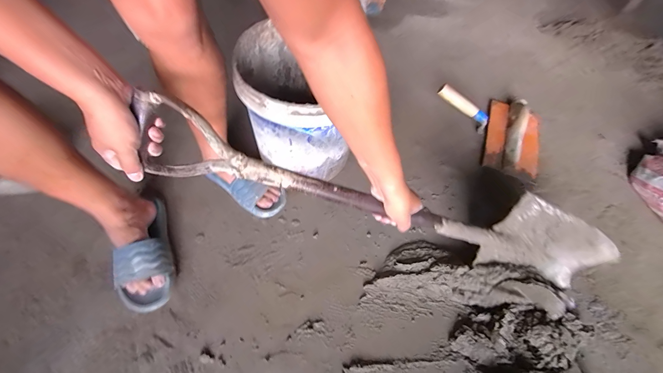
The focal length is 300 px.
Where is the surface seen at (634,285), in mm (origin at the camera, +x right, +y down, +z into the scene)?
(726, 238, 711)

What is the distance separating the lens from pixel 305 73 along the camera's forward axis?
0.364 meters

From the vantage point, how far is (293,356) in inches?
23.45

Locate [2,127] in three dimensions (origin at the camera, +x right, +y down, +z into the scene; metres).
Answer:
(-0.455, -0.082, 0.409)

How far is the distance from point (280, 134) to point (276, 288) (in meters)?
0.341

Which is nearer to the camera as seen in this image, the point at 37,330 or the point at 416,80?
the point at 37,330

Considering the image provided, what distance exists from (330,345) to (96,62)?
0.610 m

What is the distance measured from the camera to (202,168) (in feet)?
1.489

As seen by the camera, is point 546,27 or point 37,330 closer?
point 37,330

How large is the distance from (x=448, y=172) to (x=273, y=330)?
63.9 centimetres

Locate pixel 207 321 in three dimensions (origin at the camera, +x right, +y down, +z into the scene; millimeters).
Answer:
(-258, 280, 615)

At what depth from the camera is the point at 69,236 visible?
2.230 feet

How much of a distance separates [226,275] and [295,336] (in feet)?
0.655

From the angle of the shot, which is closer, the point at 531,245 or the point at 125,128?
the point at 125,128

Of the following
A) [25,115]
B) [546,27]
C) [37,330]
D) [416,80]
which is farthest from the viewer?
[546,27]

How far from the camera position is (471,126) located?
1063 millimetres

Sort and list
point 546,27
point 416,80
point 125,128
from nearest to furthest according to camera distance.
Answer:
point 125,128, point 416,80, point 546,27

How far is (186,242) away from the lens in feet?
2.254

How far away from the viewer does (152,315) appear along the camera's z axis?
0.617 m

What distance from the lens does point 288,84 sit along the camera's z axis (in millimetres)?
809

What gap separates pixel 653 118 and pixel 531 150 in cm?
57.2

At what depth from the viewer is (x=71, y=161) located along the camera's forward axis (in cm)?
51.1

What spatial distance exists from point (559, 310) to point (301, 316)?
0.554 m
